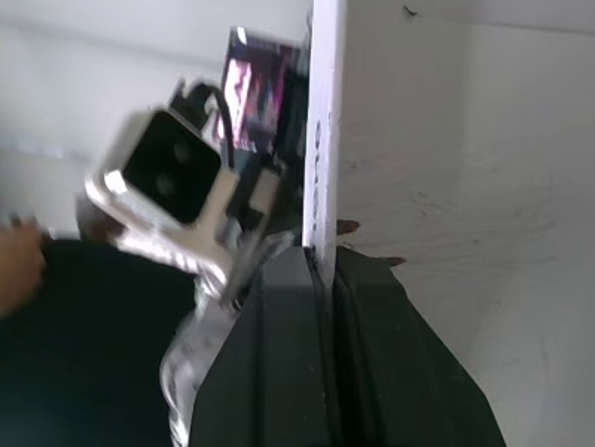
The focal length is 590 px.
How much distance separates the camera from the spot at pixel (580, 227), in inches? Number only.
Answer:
4.8
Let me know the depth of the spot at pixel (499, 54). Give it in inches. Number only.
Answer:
4.6
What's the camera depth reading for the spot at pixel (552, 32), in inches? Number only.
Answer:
4.7
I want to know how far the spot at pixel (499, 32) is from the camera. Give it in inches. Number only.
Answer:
4.6
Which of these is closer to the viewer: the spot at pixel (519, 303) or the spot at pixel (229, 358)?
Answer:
spot at pixel (229, 358)
